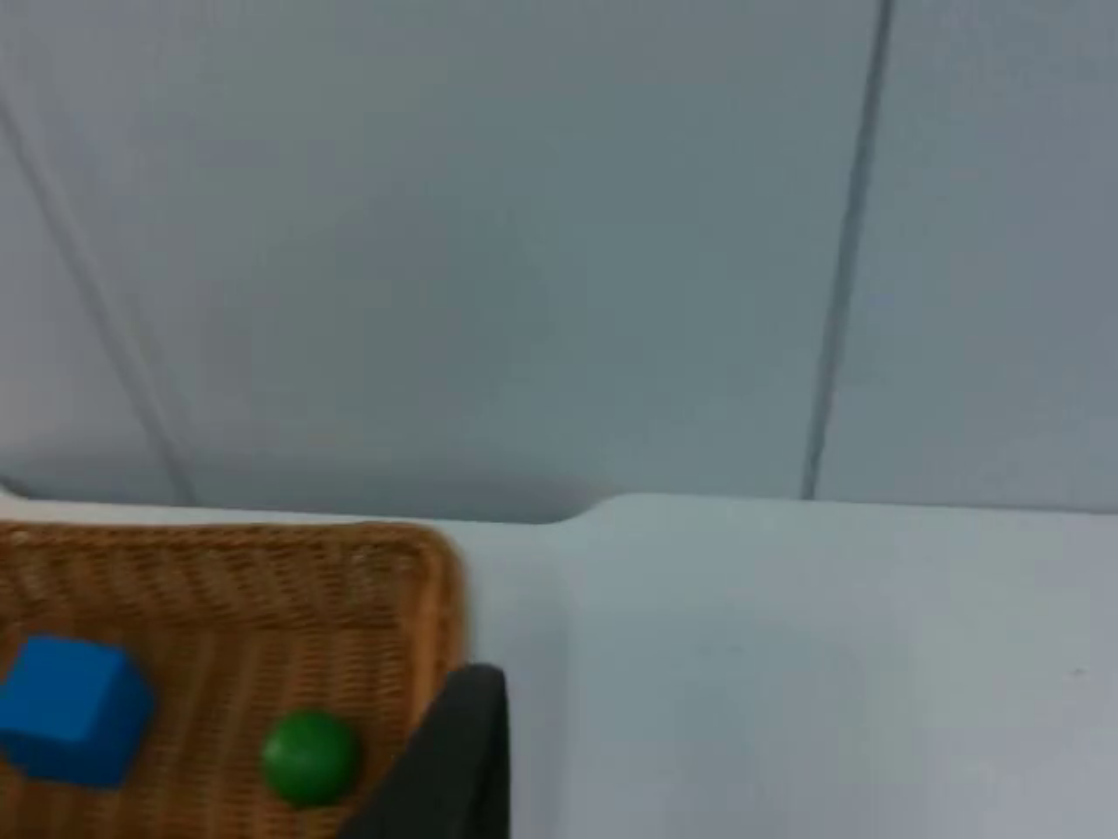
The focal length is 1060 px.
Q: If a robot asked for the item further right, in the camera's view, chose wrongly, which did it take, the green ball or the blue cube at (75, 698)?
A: the blue cube
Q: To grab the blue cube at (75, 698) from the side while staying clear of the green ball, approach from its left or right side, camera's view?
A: left
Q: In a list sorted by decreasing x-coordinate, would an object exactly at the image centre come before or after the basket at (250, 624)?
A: before
